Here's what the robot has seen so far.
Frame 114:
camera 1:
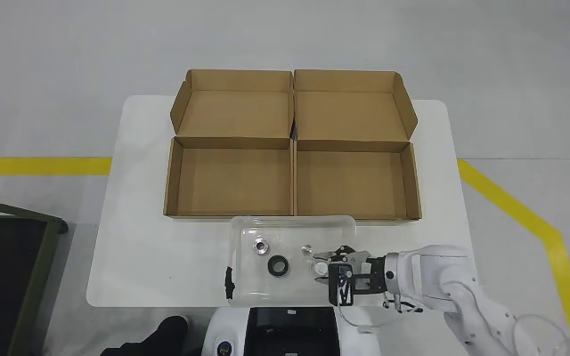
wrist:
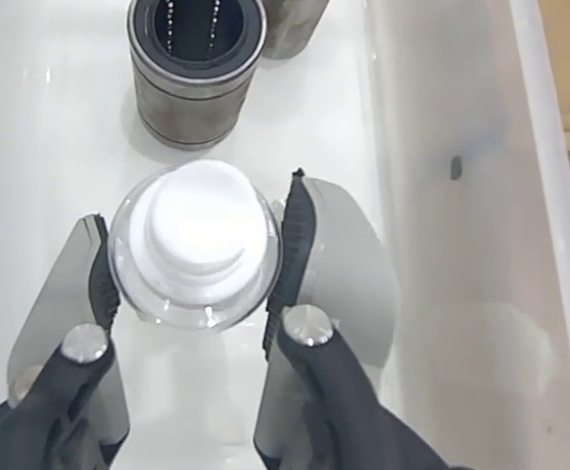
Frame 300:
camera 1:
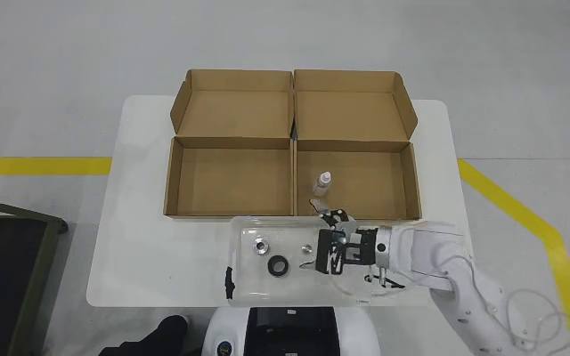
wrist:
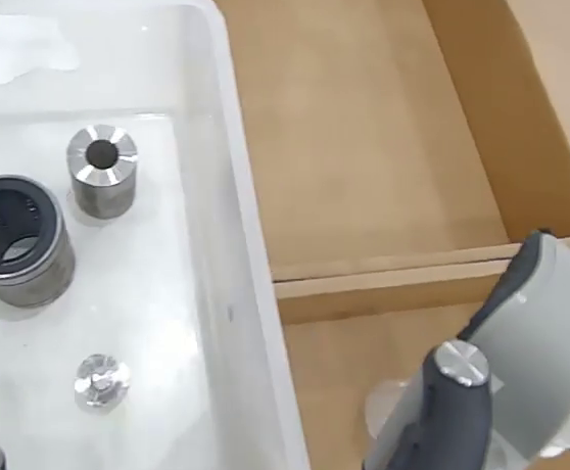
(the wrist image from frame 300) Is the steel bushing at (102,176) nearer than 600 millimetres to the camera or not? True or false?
true
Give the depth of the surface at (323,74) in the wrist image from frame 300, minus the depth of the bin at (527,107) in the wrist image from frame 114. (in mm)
204 millimetres
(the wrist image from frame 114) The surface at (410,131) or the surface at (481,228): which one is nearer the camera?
the surface at (481,228)
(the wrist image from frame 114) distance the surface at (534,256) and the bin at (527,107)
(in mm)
around 48 millimetres
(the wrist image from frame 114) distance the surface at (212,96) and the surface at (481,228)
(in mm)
around 110 millimetres
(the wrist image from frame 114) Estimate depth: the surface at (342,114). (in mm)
around 255 millimetres
